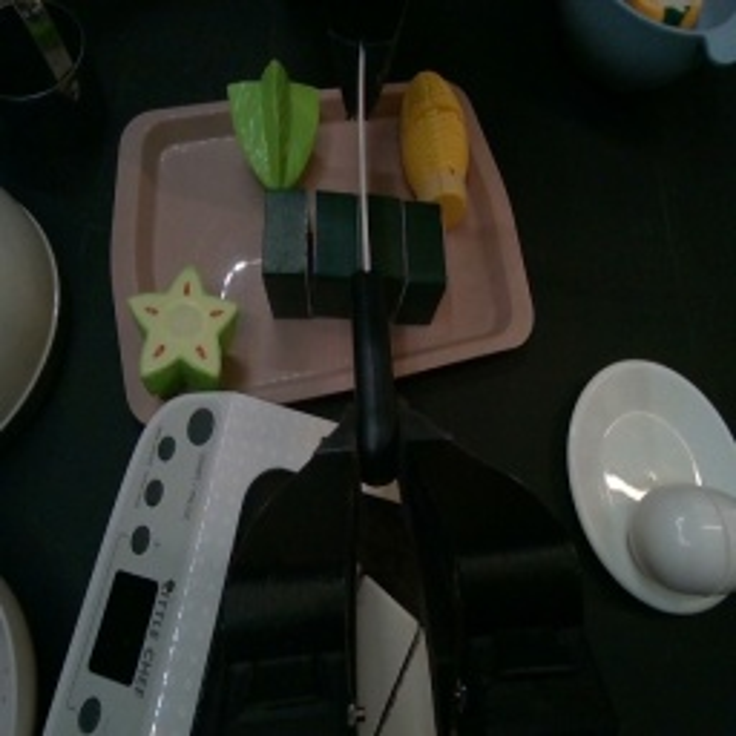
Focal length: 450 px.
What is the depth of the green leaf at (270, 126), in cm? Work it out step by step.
True size ≈ 4.8 cm
Edge pixels: (234, 126), (314, 126)
Size in the image = 314 − 234 = 80 px
Distance from the camera = focal length × true size / size in the image = 450 × 4.8 / 80 = 27.0 cm
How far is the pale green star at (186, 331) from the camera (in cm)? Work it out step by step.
True size ≈ 4.0 cm
Edge pixels: (145, 338), (233, 324)
Size in the image = √((233 − 145)² + (338 − 324)²) = 89 px
Distance from the camera = focal length × true size / size in the image = 450 × 4.0 / 89 = 20.2 cm
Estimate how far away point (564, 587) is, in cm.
7.2
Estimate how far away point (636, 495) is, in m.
0.235
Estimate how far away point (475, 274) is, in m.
0.274
